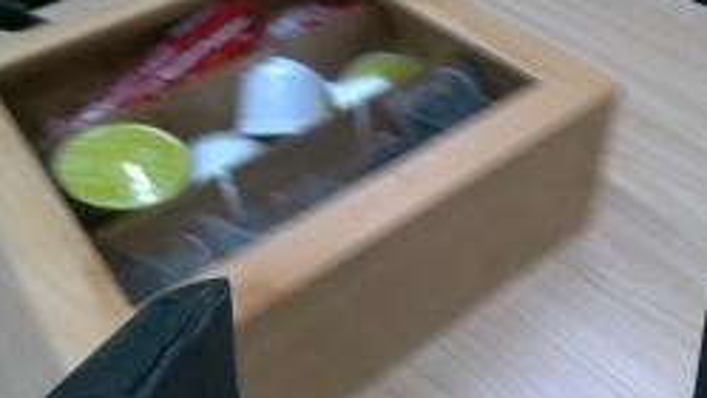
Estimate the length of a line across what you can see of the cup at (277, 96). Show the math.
True span: about 4.1 cm
Edge pixels: (239, 96), (325, 96)
Span in pixels = 325 - 239 = 86 px
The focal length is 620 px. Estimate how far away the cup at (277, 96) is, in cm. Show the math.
Depth = focal length * true span / span in pixels = 620 * 4.1 / 86 = 29.6 cm
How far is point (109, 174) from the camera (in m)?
0.258
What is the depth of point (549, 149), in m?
0.250
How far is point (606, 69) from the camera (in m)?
0.412
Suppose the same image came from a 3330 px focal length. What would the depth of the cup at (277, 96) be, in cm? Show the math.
Depth = focal length * true span / span in pixels = 3330 * 4.1 / 86 = 158.8 cm
